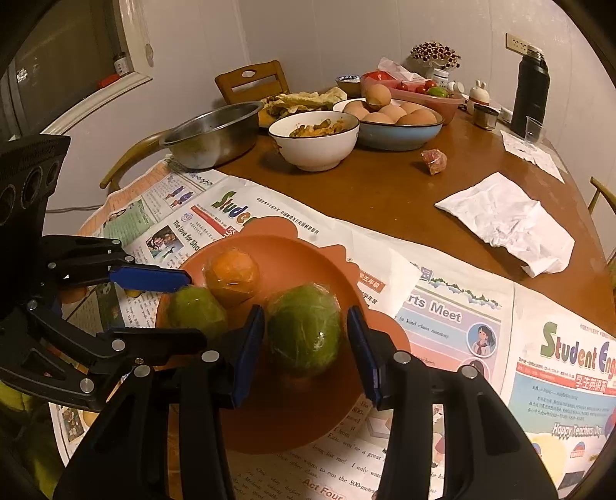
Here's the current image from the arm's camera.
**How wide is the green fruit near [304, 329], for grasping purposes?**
38 millimetres

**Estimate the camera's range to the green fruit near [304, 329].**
109 millimetres

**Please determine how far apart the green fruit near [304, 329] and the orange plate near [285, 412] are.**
55 millimetres

